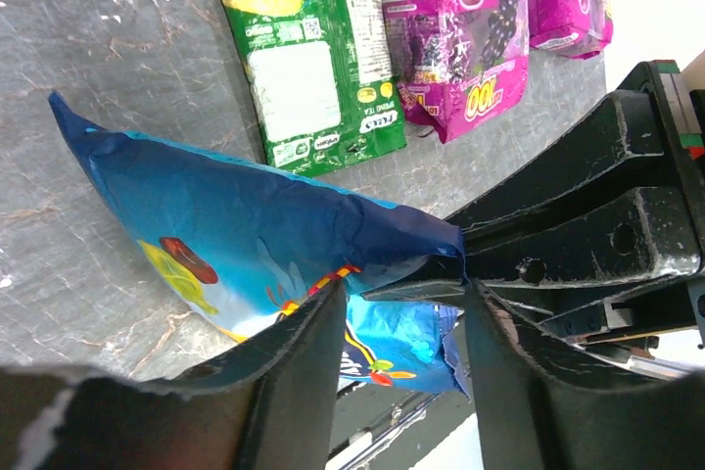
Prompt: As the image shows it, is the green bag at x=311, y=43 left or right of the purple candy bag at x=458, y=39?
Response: left

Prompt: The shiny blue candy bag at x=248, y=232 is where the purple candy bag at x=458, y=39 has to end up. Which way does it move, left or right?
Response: left

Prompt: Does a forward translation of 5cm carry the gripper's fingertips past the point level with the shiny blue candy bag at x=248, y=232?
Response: yes

